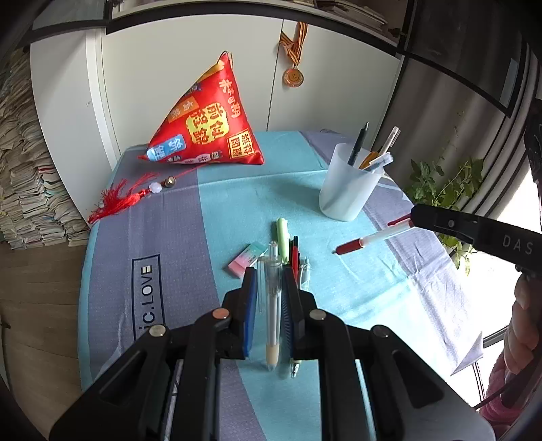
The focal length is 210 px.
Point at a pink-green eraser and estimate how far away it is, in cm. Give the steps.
Location: (249, 260)
Edges: (233, 274), (260, 243)
Size in the image = √((260 − 233)² + (274 − 243)²) = 41 px
Physical size ≈ 4.9 cm
Depth = focal length × physical size / size in the image = 210 × 4.9 / 41 = 25.1 cm
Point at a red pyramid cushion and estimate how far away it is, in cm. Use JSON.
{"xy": [210, 132], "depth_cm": 27.9}
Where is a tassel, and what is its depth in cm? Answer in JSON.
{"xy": [119, 200], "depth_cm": 26.3}
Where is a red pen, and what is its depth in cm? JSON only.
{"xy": [295, 254], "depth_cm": 24.2}
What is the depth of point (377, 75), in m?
0.588
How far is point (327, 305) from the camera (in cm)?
21.5
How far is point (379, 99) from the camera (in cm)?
68.0
